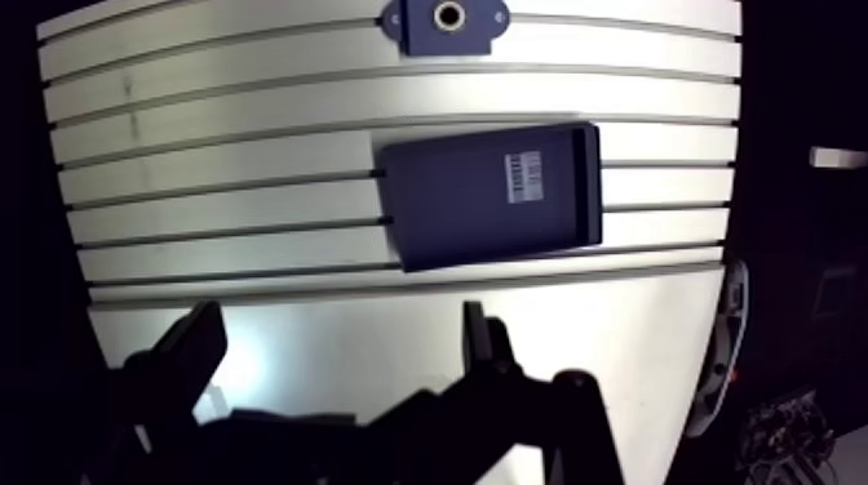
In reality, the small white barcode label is 4 cm wide.
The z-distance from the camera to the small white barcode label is 48 cm.
